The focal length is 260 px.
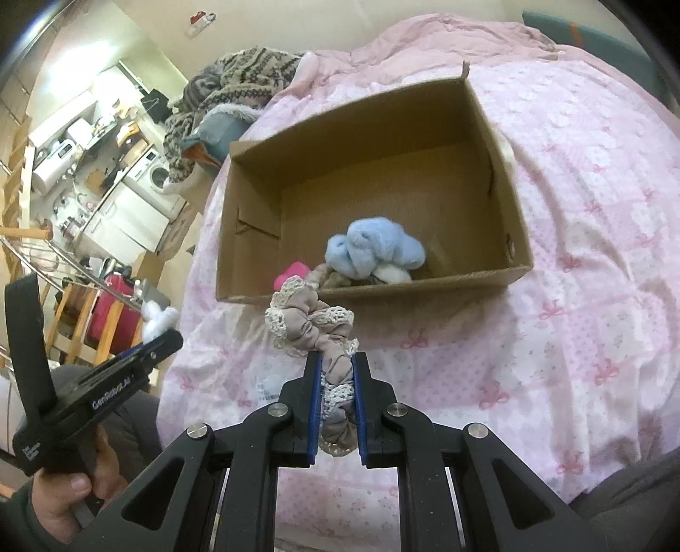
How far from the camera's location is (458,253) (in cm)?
24.0

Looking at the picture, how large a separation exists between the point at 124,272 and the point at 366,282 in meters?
2.302

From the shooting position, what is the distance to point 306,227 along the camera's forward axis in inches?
13.33

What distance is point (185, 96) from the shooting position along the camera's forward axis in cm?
68.6

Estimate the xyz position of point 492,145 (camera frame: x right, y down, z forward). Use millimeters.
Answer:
(120, -116, 153)

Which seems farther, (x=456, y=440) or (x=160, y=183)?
(x=160, y=183)

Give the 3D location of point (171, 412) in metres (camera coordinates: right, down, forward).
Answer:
(-0.244, 0.173, 0.299)

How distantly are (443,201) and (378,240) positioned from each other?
0.104 meters

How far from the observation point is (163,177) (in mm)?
2259

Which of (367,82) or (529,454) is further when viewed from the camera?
(367,82)

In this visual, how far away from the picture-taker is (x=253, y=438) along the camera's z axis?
0.063 m

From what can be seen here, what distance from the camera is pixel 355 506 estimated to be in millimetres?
156

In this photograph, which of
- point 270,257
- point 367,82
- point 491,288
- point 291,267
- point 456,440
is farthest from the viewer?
point 367,82

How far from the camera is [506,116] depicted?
0.311 meters

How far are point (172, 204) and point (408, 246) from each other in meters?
3.075

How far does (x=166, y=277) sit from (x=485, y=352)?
220.7cm

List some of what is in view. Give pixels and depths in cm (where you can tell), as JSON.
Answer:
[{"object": "label", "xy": [268, 389], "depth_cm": 25.8}, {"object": "beige lace-edged scrunchie", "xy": [313, 323]}]

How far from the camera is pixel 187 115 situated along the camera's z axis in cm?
72.0
